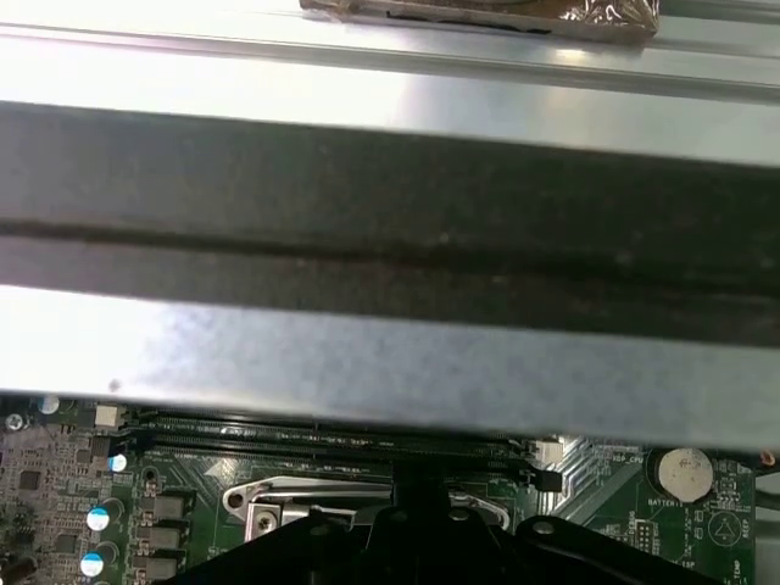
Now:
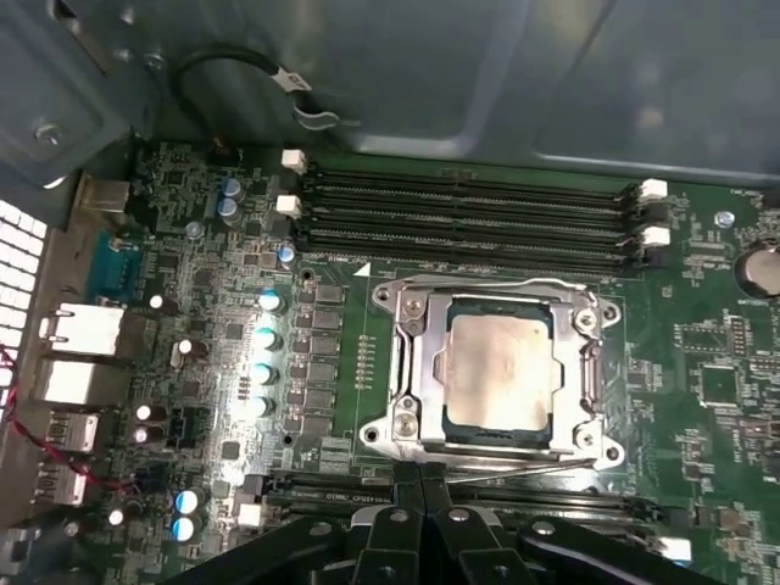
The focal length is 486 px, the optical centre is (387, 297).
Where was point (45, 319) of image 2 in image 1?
out of view
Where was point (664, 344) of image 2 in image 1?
hidden
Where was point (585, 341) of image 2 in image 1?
hidden
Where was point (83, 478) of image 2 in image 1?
out of view
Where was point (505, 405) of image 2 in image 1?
out of view
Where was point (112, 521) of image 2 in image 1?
out of view
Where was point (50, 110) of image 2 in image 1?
out of view
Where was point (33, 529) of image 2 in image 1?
out of view
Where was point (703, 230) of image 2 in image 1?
hidden
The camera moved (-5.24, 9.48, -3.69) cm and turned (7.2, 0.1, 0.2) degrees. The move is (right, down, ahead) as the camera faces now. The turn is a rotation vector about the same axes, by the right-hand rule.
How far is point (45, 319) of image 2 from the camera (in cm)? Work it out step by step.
Match in image 1: out of view, so can't triangulate
Estimated depth: about 16.4 cm
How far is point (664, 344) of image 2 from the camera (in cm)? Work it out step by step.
Match in image 1: hidden, so can't triangulate
Estimated depth: about 19.8 cm
